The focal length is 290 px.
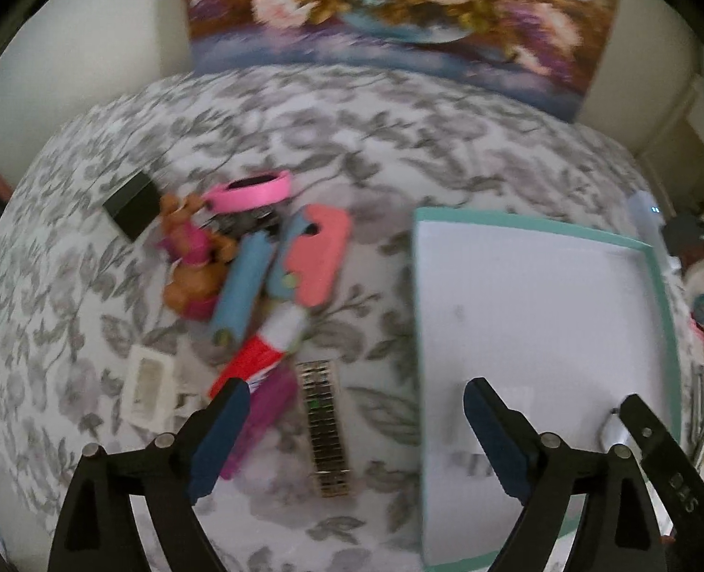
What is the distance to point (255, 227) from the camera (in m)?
0.186

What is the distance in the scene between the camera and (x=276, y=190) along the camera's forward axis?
0.188 meters

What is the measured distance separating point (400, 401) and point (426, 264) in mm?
92

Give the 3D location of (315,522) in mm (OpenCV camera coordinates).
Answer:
(-23, 143, 132)

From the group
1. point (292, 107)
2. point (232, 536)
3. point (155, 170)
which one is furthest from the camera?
point (292, 107)

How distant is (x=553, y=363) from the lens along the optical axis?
168 millimetres

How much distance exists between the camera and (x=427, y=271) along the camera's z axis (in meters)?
0.192

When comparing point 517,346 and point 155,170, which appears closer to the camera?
point 517,346

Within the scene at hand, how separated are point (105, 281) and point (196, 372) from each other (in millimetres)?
133

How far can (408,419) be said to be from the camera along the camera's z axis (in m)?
0.159

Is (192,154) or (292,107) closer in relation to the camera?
(192,154)

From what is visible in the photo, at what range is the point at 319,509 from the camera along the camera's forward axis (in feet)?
0.444

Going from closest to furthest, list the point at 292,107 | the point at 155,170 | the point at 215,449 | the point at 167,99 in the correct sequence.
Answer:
1. the point at 215,449
2. the point at 155,170
3. the point at 292,107
4. the point at 167,99

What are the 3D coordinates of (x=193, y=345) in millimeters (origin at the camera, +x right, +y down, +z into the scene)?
(-107, 39, 172)

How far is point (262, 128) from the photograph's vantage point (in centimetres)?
25.1

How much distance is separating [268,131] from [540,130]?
0.328m

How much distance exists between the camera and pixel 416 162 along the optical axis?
23.5 cm

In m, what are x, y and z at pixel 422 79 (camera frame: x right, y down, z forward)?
(0.090, -0.270, 0.300)

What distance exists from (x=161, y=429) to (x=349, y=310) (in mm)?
141

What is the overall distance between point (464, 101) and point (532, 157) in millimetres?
109

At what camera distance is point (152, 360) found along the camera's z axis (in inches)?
5.53

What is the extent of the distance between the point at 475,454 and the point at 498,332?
0.270ft
